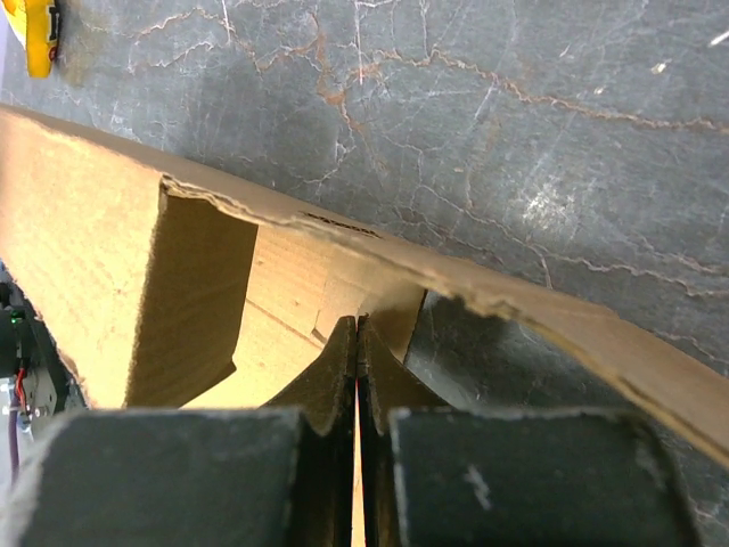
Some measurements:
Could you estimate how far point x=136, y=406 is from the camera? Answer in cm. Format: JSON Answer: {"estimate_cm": 8.6}
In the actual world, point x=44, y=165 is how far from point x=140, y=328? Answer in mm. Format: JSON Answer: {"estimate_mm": 62}
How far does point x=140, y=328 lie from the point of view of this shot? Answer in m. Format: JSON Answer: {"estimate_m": 0.081}
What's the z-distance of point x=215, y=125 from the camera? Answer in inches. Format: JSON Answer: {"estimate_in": 8.5}
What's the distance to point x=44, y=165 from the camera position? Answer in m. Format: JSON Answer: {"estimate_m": 0.111}
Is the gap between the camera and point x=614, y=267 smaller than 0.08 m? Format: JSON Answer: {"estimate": false}
